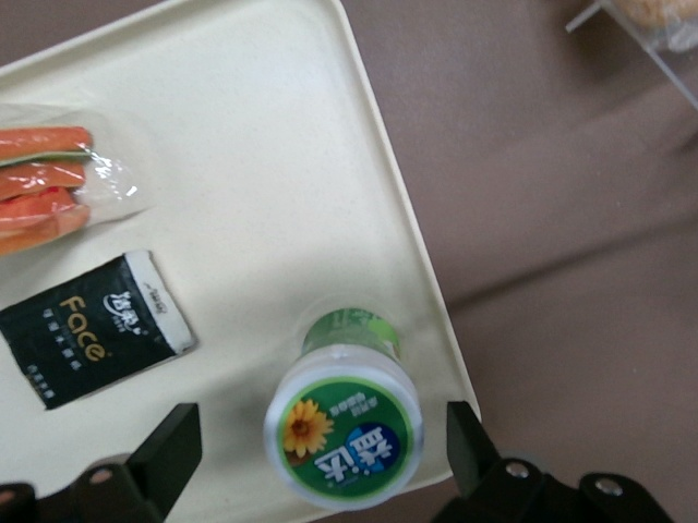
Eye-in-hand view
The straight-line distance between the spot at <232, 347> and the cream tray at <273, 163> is 9.8 centimeters.
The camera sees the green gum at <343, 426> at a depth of 14.0 centimeters.
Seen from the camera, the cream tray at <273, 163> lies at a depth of 20.9 centimeters.
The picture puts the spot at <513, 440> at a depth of 22.8 centimeters.
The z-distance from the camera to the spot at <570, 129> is 20.4 centimeters.
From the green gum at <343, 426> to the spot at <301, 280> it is 9.2 centimeters.
